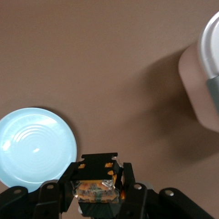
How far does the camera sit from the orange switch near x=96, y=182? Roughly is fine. 0.12 m.
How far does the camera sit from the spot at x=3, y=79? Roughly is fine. 0.38 m.
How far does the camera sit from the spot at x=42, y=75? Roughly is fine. 0.39 m.
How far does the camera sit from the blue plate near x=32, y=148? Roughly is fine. 0.39 m.
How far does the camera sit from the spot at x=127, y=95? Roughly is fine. 0.40 m.
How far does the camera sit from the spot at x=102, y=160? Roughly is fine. 0.14 m.
